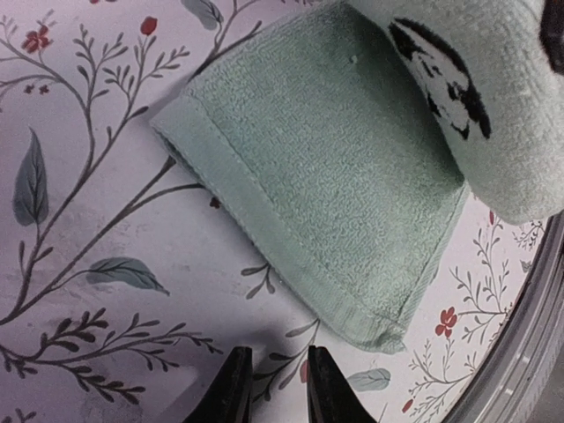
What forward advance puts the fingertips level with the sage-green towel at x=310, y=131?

Close to 46 mm.

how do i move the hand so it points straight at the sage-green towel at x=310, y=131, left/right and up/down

Roughly 11 mm right and 66 mm up.

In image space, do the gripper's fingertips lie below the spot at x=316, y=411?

No.

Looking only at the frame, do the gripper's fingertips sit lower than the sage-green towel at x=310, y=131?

Yes.

